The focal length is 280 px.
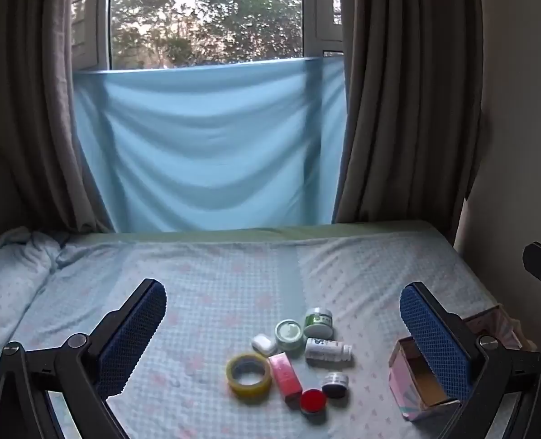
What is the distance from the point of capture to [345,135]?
1.065 m

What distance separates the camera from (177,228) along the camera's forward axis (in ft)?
4.277

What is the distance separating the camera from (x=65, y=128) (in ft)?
2.796

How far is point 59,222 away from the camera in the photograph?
42.32 inches

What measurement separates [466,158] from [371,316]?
86.6 centimetres

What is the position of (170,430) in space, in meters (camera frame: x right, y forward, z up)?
(-0.221, 0.448, -0.460)

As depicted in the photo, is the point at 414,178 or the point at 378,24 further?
the point at 414,178

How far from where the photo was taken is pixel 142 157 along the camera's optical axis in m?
1.132

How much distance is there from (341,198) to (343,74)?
1.810 ft

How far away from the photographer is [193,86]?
1.044 m

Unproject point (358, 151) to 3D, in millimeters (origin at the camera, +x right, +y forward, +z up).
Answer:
(346, 1040, 267)

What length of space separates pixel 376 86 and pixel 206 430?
122.7 centimetres

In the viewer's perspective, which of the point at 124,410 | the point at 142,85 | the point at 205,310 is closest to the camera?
the point at 124,410

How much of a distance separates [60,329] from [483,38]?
6.786 ft

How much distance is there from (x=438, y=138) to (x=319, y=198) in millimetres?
630

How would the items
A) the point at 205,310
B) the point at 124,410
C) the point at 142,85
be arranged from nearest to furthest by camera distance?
the point at 124,410 < the point at 205,310 < the point at 142,85

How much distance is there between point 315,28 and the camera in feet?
3.557

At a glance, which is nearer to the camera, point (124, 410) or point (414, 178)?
point (124, 410)

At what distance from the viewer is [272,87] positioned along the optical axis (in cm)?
107.6

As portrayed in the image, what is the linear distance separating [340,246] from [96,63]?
54.93 inches

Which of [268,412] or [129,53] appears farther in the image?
[129,53]

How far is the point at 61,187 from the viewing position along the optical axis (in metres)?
0.984

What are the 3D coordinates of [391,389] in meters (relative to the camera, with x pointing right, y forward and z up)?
(0.275, 0.518, -0.402)
